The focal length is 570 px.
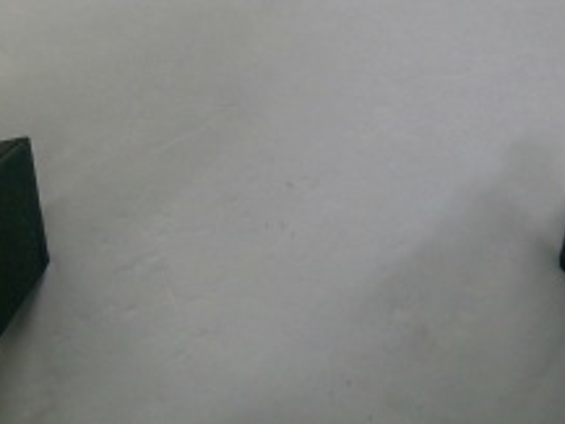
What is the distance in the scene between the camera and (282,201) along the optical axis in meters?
0.102

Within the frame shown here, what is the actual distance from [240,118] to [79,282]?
4.2 cm

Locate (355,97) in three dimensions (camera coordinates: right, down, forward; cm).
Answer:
(1.4, -2.3, 11.1)

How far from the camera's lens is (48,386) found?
0.292 ft

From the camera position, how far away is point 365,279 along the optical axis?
0.320ft

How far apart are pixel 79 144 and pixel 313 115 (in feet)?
0.147

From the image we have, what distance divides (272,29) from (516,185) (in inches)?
2.25

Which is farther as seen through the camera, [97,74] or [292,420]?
[97,74]

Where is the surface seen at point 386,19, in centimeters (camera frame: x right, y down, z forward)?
(2.2, -4.1, 11.8)

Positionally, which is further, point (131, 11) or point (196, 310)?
point (131, 11)

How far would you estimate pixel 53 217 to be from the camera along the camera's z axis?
0.099 m

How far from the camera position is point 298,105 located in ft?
0.359

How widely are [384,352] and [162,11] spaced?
0.264 ft

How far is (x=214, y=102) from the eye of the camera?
10.9 centimetres

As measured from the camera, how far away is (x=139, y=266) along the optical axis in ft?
0.317

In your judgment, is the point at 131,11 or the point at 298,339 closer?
the point at 298,339

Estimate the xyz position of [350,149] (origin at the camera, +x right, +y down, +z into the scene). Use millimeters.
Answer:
(13, -12, 107)

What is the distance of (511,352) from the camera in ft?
0.309

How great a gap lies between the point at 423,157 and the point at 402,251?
0.019 meters

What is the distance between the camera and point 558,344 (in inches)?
3.74

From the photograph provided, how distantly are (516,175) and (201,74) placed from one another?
6.4 centimetres
